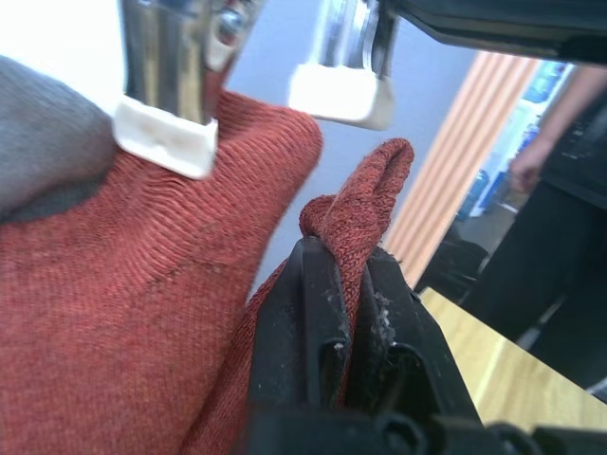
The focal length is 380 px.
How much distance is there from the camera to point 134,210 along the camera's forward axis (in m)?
0.074

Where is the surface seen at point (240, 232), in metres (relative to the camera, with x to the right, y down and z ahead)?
(-0.012, 0.001, 0.073)

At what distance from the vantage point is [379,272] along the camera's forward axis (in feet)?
0.241

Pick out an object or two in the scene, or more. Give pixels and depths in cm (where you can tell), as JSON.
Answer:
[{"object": "rust-red sock", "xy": [114, 284], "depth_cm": 7.2}, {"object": "person", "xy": [560, 190]}]

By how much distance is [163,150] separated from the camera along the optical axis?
7.2 centimetres

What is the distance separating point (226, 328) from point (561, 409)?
46.6cm

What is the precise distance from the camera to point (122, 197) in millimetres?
75

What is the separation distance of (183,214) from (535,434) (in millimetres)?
67

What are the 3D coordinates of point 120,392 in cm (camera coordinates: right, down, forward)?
(-3.4, 3.1, 6.9)

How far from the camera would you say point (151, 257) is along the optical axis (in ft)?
0.233

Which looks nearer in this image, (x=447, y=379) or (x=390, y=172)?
(x=447, y=379)

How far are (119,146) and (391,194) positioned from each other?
0.059 meters

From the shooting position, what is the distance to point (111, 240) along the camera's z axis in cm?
7.5

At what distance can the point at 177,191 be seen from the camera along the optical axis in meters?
0.071

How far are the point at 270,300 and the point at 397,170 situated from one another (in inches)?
1.76

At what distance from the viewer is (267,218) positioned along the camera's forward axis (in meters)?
0.077

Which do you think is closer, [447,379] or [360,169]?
[447,379]
